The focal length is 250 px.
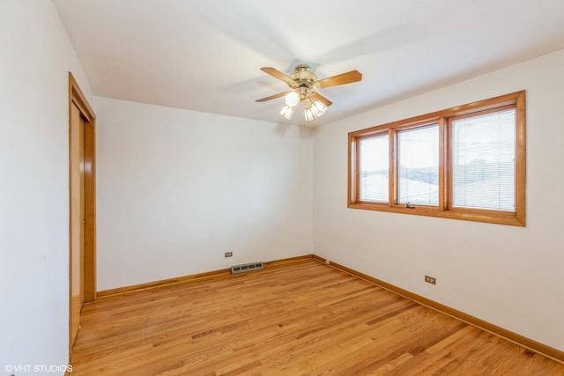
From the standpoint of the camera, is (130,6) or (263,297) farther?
(263,297)

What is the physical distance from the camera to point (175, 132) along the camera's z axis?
3.57m

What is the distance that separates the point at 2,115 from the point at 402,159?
3704 mm

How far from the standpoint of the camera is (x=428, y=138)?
10.2ft

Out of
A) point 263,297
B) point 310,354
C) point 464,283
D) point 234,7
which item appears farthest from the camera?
point 263,297

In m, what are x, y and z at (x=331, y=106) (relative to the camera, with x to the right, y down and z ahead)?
(0.69, -1.13, 3.48)

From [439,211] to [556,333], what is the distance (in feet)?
4.28

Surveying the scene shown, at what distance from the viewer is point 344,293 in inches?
128

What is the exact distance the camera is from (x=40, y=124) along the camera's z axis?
1396 mm

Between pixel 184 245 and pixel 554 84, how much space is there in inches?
170

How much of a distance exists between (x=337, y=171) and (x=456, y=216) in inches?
76.7

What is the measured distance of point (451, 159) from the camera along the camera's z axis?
113 inches

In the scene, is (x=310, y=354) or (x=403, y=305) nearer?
(x=310, y=354)

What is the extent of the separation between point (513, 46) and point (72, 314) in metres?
4.13

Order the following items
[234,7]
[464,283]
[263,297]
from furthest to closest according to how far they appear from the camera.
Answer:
[263,297] > [464,283] > [234,7]

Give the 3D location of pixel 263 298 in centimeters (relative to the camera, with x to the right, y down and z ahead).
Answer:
(-23, 137, 311)

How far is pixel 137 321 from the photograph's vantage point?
2.56 metres

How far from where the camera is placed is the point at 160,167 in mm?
3477

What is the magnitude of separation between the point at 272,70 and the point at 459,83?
2126 mm

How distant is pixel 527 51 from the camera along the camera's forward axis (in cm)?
206

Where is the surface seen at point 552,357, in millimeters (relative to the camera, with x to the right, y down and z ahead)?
(2186, 1377, 2031)

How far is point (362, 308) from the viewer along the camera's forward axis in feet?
9.34

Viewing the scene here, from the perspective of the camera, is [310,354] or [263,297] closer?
[310,354]
